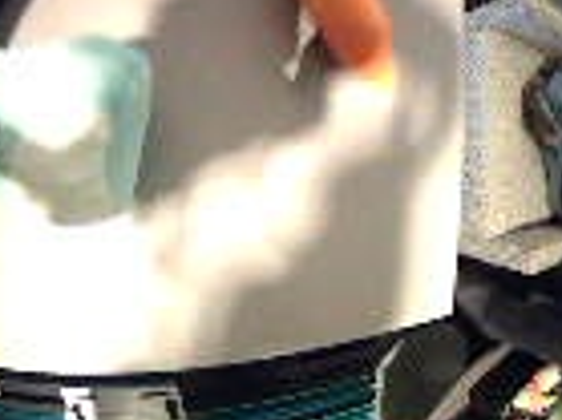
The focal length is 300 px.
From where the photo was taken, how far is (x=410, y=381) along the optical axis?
121.2cm

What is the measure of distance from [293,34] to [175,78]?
4.03 inches

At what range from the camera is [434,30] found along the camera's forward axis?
266 millimetres

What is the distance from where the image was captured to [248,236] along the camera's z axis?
251 millimetres

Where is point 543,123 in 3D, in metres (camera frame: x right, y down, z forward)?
(0.755, -0.263, 0.648)

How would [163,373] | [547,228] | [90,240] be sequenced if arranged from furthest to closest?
[547,228]
[163,373]
[90,240]

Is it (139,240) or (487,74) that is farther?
(487,74)

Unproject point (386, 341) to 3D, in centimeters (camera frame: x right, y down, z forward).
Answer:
(43.6, 58.7, 121.4)

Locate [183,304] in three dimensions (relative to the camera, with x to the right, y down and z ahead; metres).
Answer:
(-0.081, 0.076, 0.245)

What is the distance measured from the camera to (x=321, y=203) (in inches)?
10.32

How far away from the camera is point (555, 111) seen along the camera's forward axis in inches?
24.31

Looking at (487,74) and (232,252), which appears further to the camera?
(487,74)

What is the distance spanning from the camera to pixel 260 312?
0.261 meters

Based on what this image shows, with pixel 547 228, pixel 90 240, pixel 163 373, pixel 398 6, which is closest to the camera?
pixel 90 240

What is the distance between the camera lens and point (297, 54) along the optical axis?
0.733 ft

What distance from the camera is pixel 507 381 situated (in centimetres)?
67.1

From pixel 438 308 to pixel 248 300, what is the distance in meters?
0.220

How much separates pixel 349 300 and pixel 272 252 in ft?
0.300

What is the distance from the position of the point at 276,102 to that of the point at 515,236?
2.794ft

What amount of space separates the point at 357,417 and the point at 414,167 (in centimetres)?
33.4

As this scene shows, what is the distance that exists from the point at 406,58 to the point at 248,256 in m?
0.241

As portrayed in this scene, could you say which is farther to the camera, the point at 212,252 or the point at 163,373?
the point at 163,373

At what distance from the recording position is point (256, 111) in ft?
0.787
